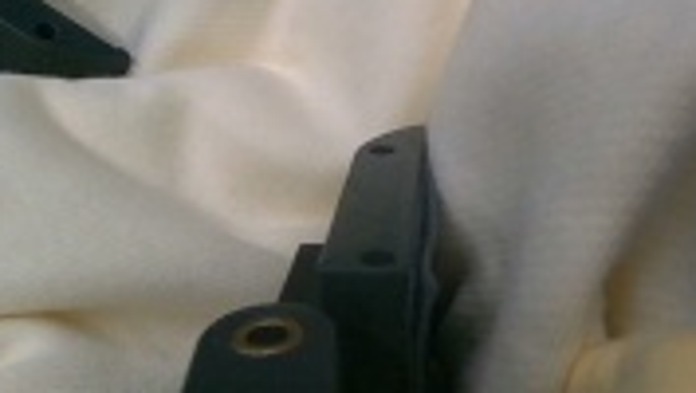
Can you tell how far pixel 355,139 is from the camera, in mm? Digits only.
104
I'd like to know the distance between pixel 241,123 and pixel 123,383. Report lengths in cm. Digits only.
3.5
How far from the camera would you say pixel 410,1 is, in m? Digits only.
0.102
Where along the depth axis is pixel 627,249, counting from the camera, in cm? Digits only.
7.3
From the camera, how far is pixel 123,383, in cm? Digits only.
9.7
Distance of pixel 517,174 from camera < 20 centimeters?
Yes
